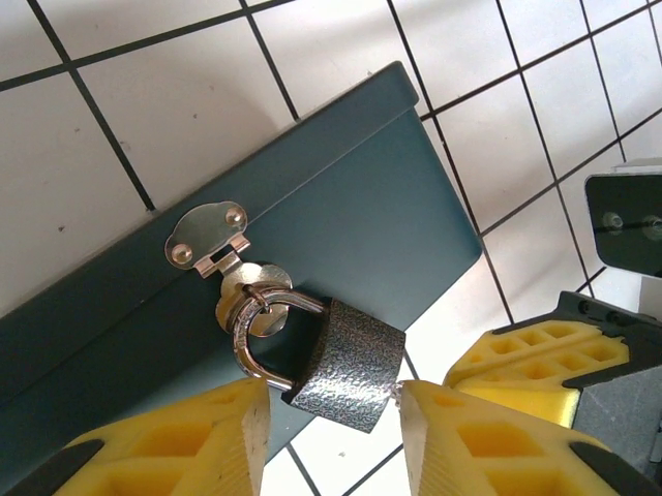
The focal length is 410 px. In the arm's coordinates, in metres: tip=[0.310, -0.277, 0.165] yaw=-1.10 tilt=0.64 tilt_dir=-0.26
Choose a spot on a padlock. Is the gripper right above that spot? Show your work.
Padlock: at (343, 362)
Where the gripper would land: (302, 376)
Error right in the picture ≈ 0.011 m
Error up in the picture ≈ 0.004 m
Picture right, in the arm's axes = (cos(yaw), sin(yaw)) = (cos(-1.10), sin(-1.10)) = (0.454, -0.891)
Picture up, in the arm's axes = (-sin(yaw), cos(yaw)) = (0.891, 0.454)
Move = error right × picture right + error up × picture up = 0.011 × (0.454, -0.891) + 0.004 × (0.891, 0.454) = (0.009, -0.008) m
Target = tip + move = (0.310, -0.277) + (0.009, -0.008) = (0.319, -0.285) m
Length of the move = √(0.009² + (-0.008)²) = 0.012 m
Lined up (within 0.02 m)? 0.012 < 0.02, so yes
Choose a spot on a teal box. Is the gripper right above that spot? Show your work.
Teal box: at (341, 197)
Where the gripper would land: (302, 376)
Error right in the picture ≈ 0.016 m
Error up in the picture ≈ 0.050 m
Picture right, in the arm's axes = (cos(yaw), sin(yaw)) = (cos(-1.10), sin(-1.10)) = (0.454, -0.891)
Picture up, in the arm's axes = (-sin(yaw), cos(yaw)) = (0.891, 0.454)
Move = error right × picture right + error up × picture up = 0.016 × (0.454, -0.891) + 0.050 × (0.891, 0.454) = (0.052, 0.008) m
Target = tip + move = (0.310, -0.277) + (0.052, 0.008) = (0.362, -0.269) m
Length of the move = √(0.052² + 0.008²) = 0.053 m
Lined up (within 0.02 m)? 0.053 ≥ 0.02, so no
